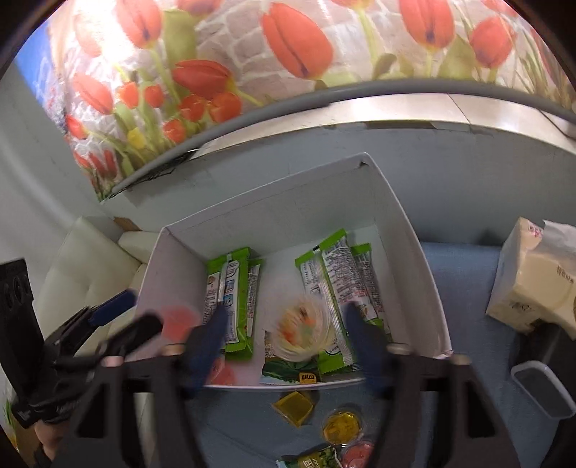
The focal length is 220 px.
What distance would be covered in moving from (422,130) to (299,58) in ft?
0.550

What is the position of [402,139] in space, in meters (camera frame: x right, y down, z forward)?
(0.149, -0.138, 0.226)

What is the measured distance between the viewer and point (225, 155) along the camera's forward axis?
366mm

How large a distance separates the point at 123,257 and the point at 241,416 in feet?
3.684

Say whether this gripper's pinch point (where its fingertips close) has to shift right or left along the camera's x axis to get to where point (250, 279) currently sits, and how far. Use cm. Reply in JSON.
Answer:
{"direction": "left", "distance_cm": 4.8}

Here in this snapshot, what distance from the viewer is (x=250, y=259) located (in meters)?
0.338

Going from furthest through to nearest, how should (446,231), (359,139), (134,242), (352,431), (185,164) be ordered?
(134,242)
(185,164)
(446,231)
(359,139)
(352,431)

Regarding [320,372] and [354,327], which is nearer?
[354,327]

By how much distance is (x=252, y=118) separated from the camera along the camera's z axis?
243mm

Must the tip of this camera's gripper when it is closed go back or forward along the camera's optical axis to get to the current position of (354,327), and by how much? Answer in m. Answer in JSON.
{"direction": "back", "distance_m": 0.033}

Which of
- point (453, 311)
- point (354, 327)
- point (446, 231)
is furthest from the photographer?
point (446, 231)

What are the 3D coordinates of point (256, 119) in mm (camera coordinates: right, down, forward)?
(-35, -162, 243)

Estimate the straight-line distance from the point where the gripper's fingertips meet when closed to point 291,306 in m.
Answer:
0.142

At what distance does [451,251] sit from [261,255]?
0.274 meters

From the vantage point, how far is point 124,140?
0.321m

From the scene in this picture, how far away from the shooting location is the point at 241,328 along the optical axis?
0.257 metres

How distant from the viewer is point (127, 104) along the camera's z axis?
24.5cm

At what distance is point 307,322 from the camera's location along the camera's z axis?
0.759 feet

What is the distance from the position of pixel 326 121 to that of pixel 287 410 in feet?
1.157

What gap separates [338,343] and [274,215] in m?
0.168

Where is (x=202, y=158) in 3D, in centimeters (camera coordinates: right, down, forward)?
(-15.9, -17.6, 38.6)

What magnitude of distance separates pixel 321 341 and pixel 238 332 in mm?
103

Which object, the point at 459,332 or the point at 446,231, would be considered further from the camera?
the point at 446,231

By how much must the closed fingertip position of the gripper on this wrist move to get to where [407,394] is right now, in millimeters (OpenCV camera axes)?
(38, 10, -78)

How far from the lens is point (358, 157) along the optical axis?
212mm

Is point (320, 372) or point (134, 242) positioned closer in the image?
point (320, 372)

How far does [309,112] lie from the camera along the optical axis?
0.296 meters
